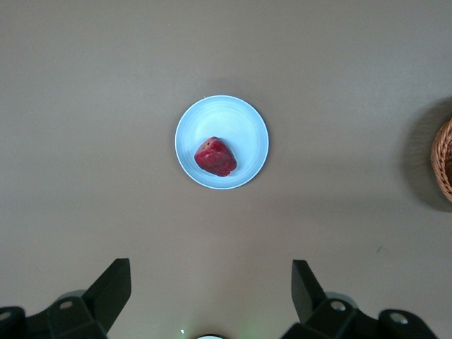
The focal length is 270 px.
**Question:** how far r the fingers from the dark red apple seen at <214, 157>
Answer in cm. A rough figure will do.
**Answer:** 39 cm

